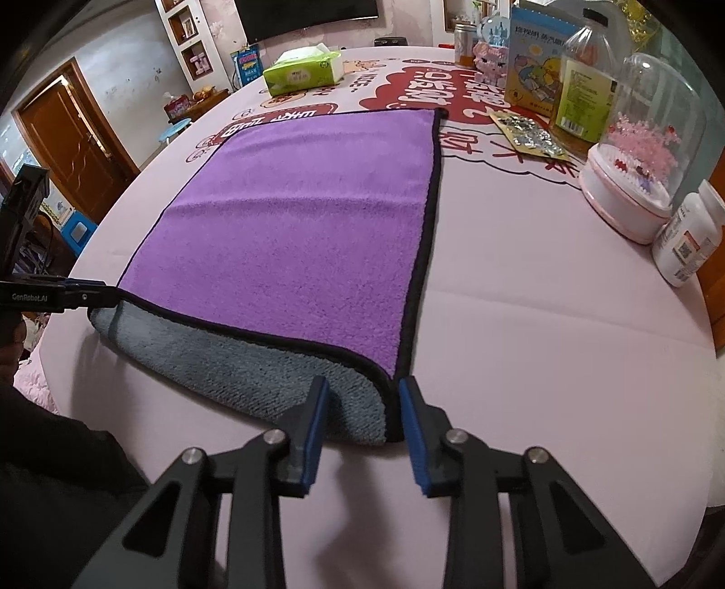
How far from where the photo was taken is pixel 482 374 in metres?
0.135

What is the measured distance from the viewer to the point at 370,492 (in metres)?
0.115

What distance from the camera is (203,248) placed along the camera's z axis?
0.203 metres

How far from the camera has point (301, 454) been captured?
0.236 ft

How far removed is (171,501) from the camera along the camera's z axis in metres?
0.048

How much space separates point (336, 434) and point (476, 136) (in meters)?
0.308

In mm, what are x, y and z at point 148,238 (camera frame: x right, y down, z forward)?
(-240, -82, 232)

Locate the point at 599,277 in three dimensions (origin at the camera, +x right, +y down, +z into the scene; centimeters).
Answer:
(17.5, -2.6, 14.9)

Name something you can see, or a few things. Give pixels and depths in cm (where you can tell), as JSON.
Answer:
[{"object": "green tissue box", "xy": [303, 67]}, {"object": "pink printed cloth", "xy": [543, 317], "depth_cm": 14.4}, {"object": "glass-domed pink ornament", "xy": [643, 149]}, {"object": "white pill bottle", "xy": [688, 239]}]

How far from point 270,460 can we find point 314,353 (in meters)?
0.076

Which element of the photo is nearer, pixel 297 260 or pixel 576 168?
pixel 297 260

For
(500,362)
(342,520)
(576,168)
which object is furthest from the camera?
(576,168)

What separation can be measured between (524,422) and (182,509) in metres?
0.149

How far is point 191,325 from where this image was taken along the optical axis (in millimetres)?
164

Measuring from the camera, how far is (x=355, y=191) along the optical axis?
0.675 ft

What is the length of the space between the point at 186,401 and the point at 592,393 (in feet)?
0.828

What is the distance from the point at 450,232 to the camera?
180mm

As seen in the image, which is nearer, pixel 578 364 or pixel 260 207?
pixel 578 364
